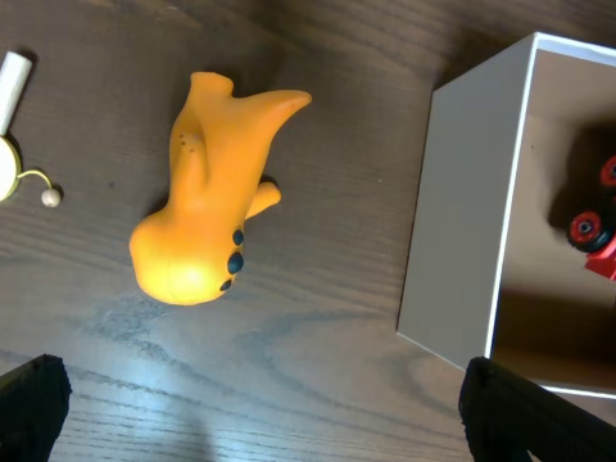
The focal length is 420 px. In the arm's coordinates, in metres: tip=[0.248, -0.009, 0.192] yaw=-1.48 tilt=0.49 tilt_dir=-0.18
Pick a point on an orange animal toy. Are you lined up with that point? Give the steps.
Orange animal toy: pixel (188, 238)
Where the gripper would land: (220, 292)
Gap right in the picture ≈ -0.019 m
Gap up in the picture ≈ 0.032 m
Picture right, in the arm's axes = (cos(yaw), sin(yaw)) = (cos(-1.48), sin(-1.48)) = (0.091, -0.996)
Picture up, in the arm's axes = (-sin(yaw), cos(yaw)) = (0.996, 0.091)
Move = gap right · picture right + gap up · picture up = -0.019 · (0.091, -0.996) + 0.032 · (0.996, 0.091) = (0.030, 0.022) m
Goal = tip + move = (0.248, -0.009) + (0.030, 0.022) = (0.278, 0.013) m
Length of the move = √(0.030² + 0.022²) = 0.037 m
Lined up (within 0.02 m)? 0.037 ≥ 0.02, so no
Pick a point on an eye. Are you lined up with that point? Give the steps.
Eye: pixel (236, 261)
Where the gripper would land: (220, 292)
Gap right in the picture ≈ 0.009 m
Gap up in the picture ≈ 0.019 m
Picture right, in the arm's axes = (cos(yaw), sin(yaw)) = (cos(-1.48), sin(-1.48)) = (0.091, -0.996)
Picture up, in the arm's axes = (-sin(yaw), cos(yaw)) = (0.996, 0.091)
Move = gap right · picture right + gap up · picture up = 0.009 · (0.091, -0.996) + 0.019 · (0.996, 0.091) = (0.020, -0.007) m
Goal = tip + move = (0.248, -0.009) + (0.020, -0.007) = (0.268, -0.016) m
Length of the move = √(0.020² + (-0.007)²) = 0.021 m
Lined up (within 0.02 m)? 0.021 ≥ 0.02, so no
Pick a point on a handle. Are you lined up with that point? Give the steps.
Handle: pixel (12, 78)
Where the gripper would land: (220, 292)
Gap right in the picture ≈ -0.134 m
Gap up in the picture ≈ 0.133 m
Picture right, in the arm's axes = (cos(yaw), sin(yaw)) = (cos(-1.48), sin(-1.48)) = (0.091, -0.996)
Picture up, in the arm's axes = (-sin(yaw), cos(yaw)) = (0.996, 0.091)
Move = gap right · picture right + gap up · picture up = -0.134 · (0.091, -0.996) + 0.133 · (0.996, 0.091) = (0.120, 0.146) m
Goal = tip + move = (0.248, -0.009) + (0.120, 0.146) = (0.368, 0.137) m
Length of the move = √(0.120² + 0.146²) = 0.189 m
Lined up (within 0.02 m)? 0.189 ≥ 0.02, so no
